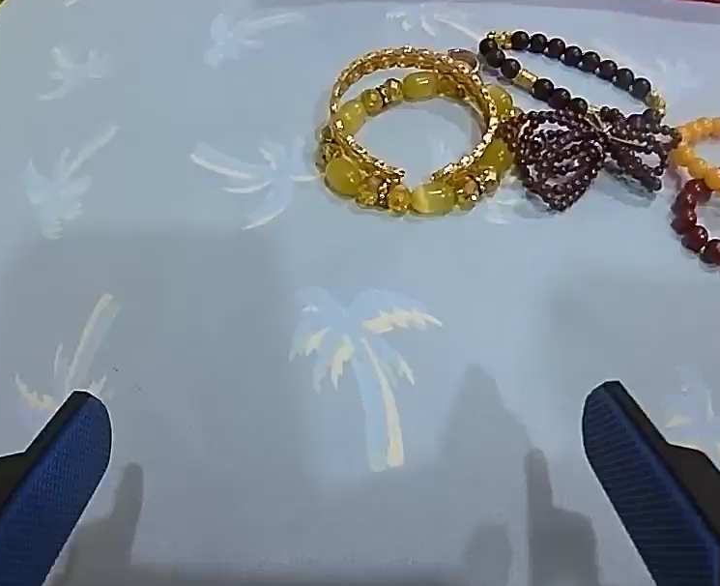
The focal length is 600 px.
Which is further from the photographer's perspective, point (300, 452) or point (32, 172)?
point (32, 172)

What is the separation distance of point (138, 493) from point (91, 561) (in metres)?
0.02

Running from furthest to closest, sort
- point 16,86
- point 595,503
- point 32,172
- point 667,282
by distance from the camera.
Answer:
point 16,86
point 32,172
point 667,282
point 595,503

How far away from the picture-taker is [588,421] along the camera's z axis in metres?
0.12

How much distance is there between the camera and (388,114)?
217 mm

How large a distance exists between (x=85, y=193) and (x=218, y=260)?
67mm

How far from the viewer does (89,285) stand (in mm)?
182

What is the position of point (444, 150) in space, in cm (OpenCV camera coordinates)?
(3.0, -5.0, 20.4)

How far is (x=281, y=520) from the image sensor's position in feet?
0.47

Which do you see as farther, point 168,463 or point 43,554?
point 168,463

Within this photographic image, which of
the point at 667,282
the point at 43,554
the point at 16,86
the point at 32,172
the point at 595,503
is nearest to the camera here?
the point at 43,554

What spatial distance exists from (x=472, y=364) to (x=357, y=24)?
167mm

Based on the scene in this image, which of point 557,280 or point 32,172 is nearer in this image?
point 557,280

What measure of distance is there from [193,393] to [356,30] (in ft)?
0.57

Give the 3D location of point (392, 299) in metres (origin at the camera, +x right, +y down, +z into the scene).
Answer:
(0.010, 0.002, 0.174)

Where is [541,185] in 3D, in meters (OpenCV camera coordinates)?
(0.060, -0.035, 0.188)

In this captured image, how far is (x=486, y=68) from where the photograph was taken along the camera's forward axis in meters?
0.23

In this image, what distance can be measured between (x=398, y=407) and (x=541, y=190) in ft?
0.28

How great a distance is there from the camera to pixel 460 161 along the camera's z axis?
19.1 centimetres

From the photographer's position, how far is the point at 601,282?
0.17 meters

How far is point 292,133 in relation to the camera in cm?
21.3

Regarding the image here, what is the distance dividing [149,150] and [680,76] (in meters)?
0.23

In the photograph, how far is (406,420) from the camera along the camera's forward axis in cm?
15.5
